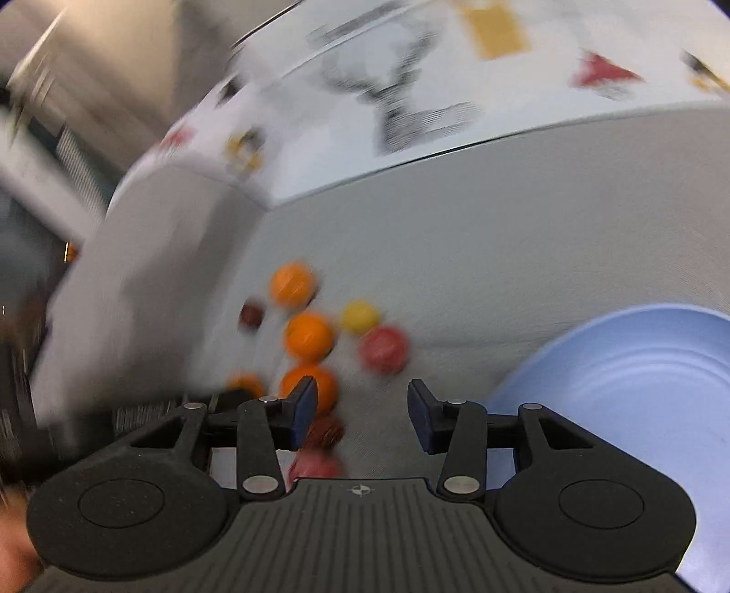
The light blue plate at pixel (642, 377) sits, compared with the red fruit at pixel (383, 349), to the right in the photo.
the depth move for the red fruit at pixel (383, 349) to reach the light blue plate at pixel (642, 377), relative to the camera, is closer
